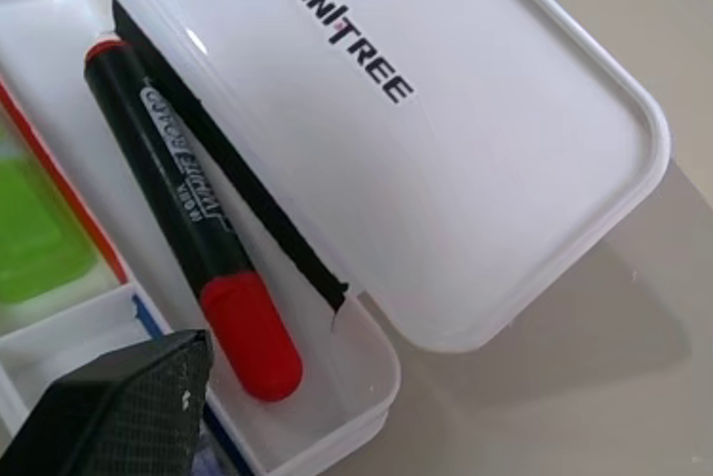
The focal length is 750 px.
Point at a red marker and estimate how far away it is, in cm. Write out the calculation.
Position in the image: (234, 299)
Edges: (165, 234), (221, 205)
Size in pixels = sqrt((221 - 165)**2 + (234 - 205)**2) = 63 px
Real size ~ 1.6 cm
Depth = focal length * real size / size in pixels = 750 * 1.6 / 63 = 19.0 cm
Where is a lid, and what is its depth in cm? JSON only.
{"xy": [424, 109], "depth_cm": 19.7}
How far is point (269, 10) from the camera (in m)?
0.22
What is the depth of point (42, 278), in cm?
18.4
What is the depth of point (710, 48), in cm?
36.1
